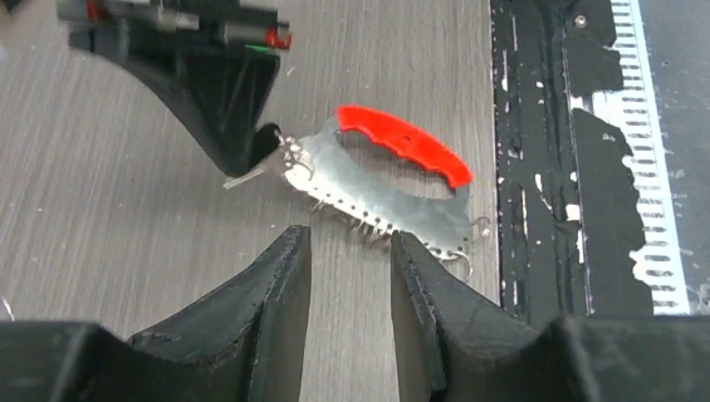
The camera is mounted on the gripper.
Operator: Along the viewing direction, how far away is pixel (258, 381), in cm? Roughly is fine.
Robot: approximately 7 centimeters
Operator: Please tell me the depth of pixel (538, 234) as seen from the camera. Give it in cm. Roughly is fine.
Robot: approximately 40 centimeters
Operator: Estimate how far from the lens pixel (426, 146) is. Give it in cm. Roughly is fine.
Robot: approximately 42 centimeters
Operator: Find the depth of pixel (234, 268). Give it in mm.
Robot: approximately 418 millimeters
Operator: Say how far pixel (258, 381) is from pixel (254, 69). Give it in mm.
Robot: approximately 261 millimeters
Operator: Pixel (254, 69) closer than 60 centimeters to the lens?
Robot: yes
